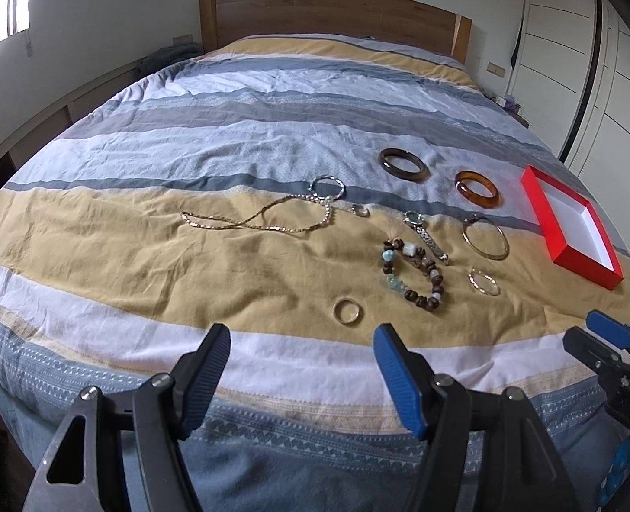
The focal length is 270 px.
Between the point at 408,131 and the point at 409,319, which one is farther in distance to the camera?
the point at 408,131

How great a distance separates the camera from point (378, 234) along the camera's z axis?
25.6cm

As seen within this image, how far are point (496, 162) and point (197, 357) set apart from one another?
1.861 feet

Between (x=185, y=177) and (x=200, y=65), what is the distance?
1.13m

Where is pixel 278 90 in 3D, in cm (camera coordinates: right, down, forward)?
(-9.1, -43.1, 59.2)

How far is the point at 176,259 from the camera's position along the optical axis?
223 mm

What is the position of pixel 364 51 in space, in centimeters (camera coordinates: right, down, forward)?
(28.4, -110.0, 110.2)

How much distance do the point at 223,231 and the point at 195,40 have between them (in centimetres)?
204.6

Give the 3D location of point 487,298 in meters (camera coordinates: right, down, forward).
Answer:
(0.168, 0.040, 0.216)

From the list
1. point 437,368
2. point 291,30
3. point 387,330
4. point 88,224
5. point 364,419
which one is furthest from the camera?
point 291,30

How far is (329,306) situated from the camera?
20.6 centimetres

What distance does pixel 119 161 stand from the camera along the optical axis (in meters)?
0.34

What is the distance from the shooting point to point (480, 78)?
4.608 feet

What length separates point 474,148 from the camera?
442 millimetres

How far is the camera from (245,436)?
0.396ft

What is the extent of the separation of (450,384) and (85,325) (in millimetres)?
266

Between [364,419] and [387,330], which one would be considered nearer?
[387,330]

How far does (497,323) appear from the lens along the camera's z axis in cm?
20.2

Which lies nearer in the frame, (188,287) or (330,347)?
(330,347)

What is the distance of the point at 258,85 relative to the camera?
0.63 meters

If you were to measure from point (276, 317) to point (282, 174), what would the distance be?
0.632 ft

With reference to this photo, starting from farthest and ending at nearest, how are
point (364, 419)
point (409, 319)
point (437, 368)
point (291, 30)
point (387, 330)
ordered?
point (291, 30), point (409, 319), point (437, 368), point (364, 419), point (387, 330)

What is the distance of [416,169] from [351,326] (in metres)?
0.28
